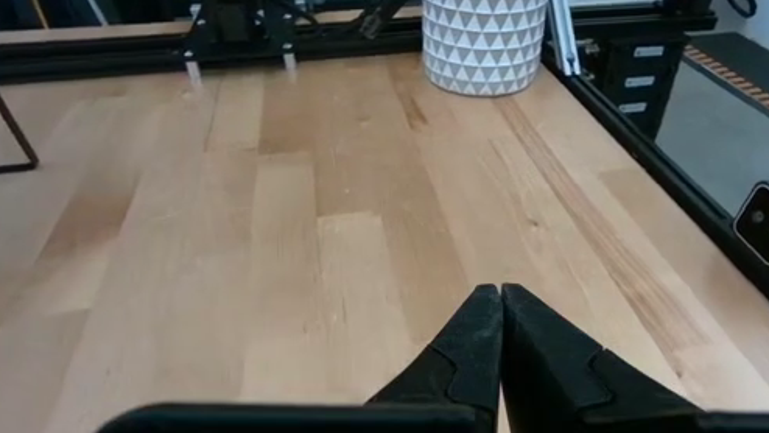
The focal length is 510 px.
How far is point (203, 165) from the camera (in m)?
0.430
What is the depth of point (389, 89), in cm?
55.0
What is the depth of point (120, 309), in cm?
30.8
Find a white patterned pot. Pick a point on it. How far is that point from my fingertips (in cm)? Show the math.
Where the fingertips would meet: pixel (501, 308), depth: about 11.0 cm
White patterned pot: pixel (483, 5), depth: about 47.2 cm
Ahead = object depth - fingertip depth = 47.2 - 11.0 = 36.2 cm
Right of the fingertips: about 1.7 cm
Down from the fingertips: about -22.0 cm
Straight-line distance = sqrt(ahead^2 + right^2 + down^2) = sqrt(36.2^2 + 1.7^2 + (-22.0)^2) = 42.4 cm
